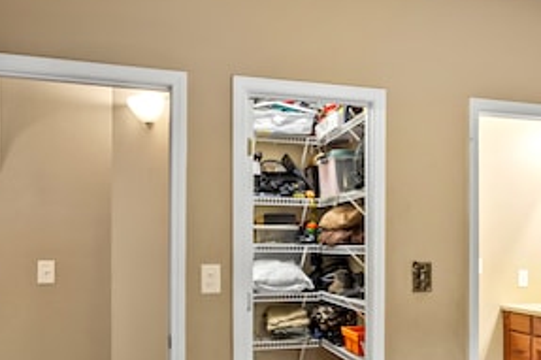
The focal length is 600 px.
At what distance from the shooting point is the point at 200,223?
2.68 m

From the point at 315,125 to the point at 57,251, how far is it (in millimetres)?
1757

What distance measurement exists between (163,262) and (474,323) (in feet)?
5.71

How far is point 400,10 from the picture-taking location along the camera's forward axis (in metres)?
2.98

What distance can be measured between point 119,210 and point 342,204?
131 cm

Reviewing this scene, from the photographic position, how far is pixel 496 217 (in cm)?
449

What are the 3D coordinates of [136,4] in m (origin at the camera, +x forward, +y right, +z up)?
(2.76, -0.54, 0.72)

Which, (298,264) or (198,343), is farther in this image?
(298,264)

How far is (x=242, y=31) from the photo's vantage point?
2.83 meters

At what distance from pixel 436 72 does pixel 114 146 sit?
1.85m

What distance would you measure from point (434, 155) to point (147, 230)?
5.45 ft

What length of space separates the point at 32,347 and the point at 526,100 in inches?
118

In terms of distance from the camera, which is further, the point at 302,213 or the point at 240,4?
the point at 302,213

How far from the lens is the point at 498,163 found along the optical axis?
4.55 meters

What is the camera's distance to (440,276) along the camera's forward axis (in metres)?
2.86

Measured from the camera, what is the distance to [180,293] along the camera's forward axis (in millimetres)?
2617

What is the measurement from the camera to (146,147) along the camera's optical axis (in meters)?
3.57

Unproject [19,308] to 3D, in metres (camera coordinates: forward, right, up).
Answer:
(3.48, -1.35, -0.72)

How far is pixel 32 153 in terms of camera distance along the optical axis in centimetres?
360

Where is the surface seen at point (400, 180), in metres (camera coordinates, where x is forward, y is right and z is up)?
(2.88, 0.64, 0.00)

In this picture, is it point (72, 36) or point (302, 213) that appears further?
point (302, 213)
